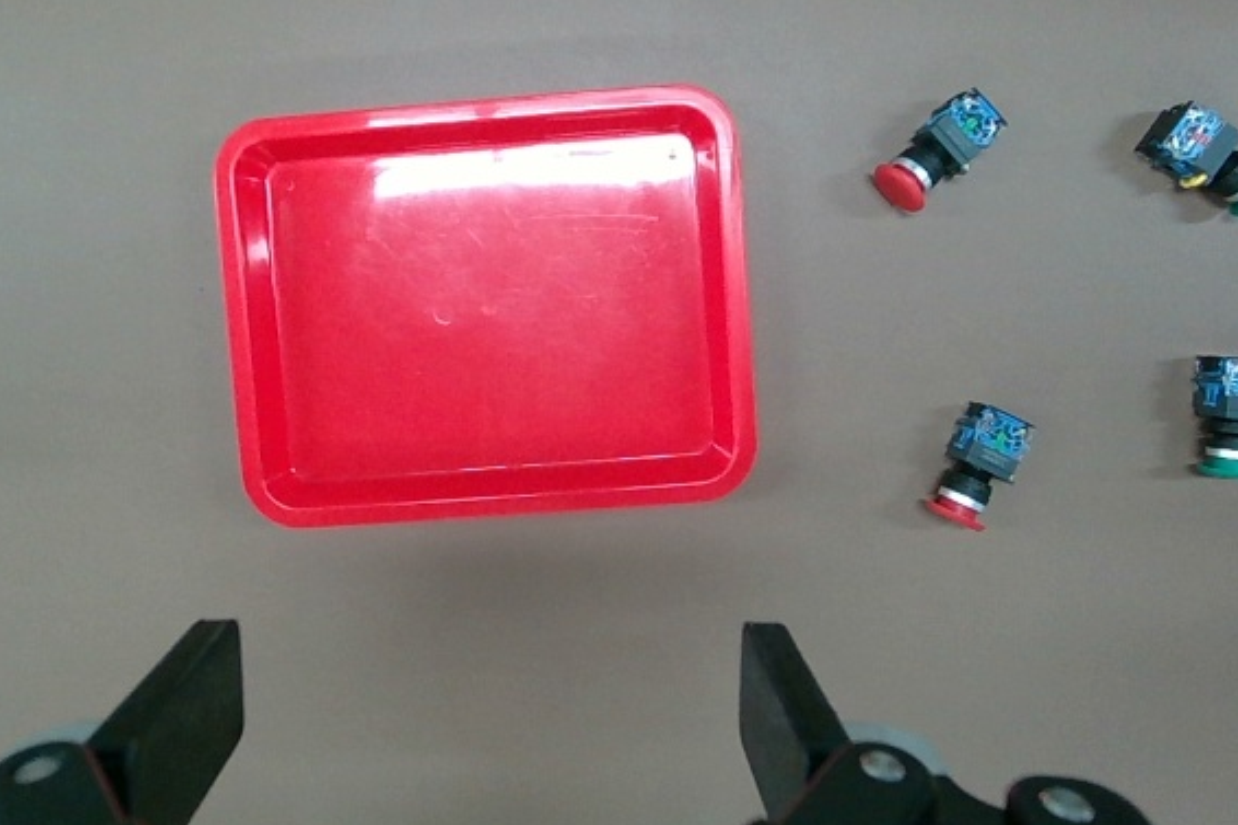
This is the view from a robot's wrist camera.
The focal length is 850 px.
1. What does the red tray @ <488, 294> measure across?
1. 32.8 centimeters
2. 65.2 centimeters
1.
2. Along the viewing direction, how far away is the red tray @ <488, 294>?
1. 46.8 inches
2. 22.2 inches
2.
